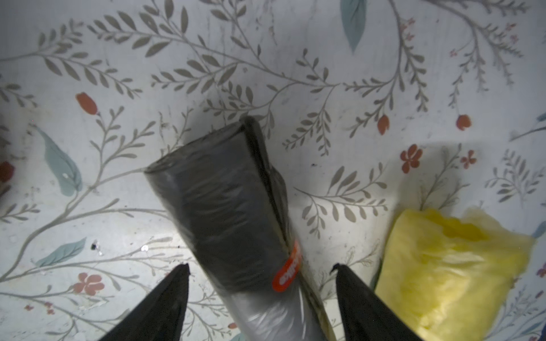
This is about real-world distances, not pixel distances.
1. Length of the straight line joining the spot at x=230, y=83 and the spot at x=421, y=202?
0.15 m
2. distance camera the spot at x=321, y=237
0.13 m
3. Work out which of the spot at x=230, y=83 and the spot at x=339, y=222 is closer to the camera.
the spot at x=230, y=83
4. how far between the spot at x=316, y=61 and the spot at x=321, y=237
0.10 m
